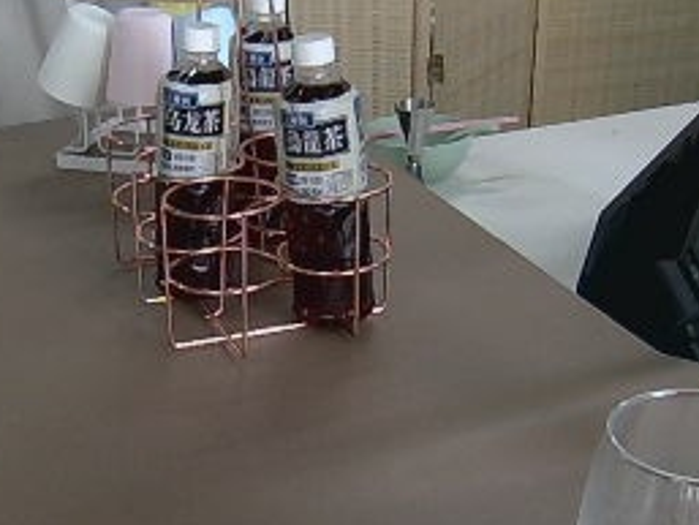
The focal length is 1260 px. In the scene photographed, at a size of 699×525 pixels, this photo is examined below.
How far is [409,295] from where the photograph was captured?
1026 millimetres

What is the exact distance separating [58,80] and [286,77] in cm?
37.3

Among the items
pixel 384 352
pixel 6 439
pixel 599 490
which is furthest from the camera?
pixel 384 352

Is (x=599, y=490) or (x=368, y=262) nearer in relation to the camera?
(x=599, y=490)

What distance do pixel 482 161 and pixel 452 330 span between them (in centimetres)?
69.6

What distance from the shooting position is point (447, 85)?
216.0cm

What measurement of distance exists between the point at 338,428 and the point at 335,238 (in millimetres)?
167

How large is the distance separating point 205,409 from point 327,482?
12.8 cm

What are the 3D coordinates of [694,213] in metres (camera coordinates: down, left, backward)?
(-0.036, -0.267, -1.021)

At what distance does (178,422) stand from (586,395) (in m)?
0.279

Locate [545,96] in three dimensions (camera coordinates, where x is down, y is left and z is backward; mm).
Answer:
(-305, -361, -2447)

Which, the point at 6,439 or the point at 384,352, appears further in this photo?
the point at 384,352

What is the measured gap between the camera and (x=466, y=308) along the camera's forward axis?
1.003 m

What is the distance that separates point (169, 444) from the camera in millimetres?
821

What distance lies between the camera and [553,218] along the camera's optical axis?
1.454 m

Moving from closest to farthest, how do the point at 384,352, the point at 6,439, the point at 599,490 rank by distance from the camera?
the point at 599,490 → the point at 6,439 → the point at 384,352

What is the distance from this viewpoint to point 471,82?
2.241 metres

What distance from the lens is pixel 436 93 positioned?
211.9cm

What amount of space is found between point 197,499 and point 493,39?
5.406ft

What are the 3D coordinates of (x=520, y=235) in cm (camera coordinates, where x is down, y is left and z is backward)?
(-2.8, -18.6, -141.4)

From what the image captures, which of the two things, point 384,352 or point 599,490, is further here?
point 384,352

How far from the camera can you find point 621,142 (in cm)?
168.9

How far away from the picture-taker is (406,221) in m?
1.176
